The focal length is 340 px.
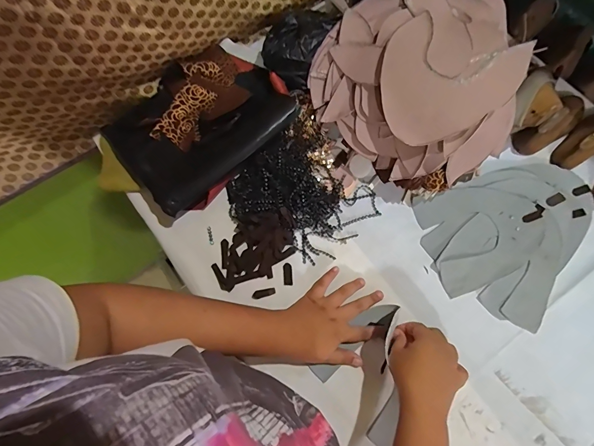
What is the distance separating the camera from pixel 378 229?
0.508m

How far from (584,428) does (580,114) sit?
455 millimetres

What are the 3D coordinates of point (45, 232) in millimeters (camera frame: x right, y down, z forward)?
(-584, 21, 789)

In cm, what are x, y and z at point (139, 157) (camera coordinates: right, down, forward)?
(-23.4, -9.8, 50.6)

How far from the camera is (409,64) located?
1.428ft

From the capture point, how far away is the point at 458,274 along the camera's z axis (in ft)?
1.579

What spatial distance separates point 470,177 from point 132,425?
1.730ft

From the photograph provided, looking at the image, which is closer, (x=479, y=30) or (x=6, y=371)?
(x=6, y=371)

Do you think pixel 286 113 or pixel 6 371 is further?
pixel 286 113

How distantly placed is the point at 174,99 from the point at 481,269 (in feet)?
1.708

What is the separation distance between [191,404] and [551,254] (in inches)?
20.17

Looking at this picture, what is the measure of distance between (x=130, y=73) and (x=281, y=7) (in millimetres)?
284

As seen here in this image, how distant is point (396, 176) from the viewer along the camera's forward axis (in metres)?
0.479

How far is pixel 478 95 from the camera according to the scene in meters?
0.411

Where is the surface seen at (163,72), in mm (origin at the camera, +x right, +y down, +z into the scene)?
(-231, -260, 586)

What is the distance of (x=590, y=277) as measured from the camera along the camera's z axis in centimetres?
48.0

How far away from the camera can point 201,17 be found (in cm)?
52.6

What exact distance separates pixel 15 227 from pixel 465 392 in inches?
35.85

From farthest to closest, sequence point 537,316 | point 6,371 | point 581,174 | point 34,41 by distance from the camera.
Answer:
1. point 581,174
2. point 537,316
3. point 34,41
4. point 6,371

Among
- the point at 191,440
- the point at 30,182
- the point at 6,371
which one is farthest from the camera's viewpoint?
the point at 30,182

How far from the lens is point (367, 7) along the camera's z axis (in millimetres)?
482

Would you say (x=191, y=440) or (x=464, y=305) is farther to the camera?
(x=464, y=305)

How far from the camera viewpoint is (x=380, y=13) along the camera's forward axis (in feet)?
1.573
